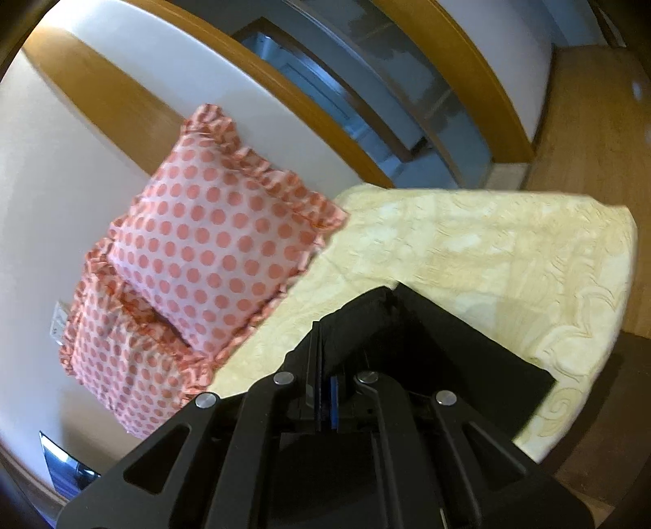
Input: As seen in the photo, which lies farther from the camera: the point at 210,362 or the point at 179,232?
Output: the point at 210,362
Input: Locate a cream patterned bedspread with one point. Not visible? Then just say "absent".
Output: 488,244
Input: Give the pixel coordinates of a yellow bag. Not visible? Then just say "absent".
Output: absent
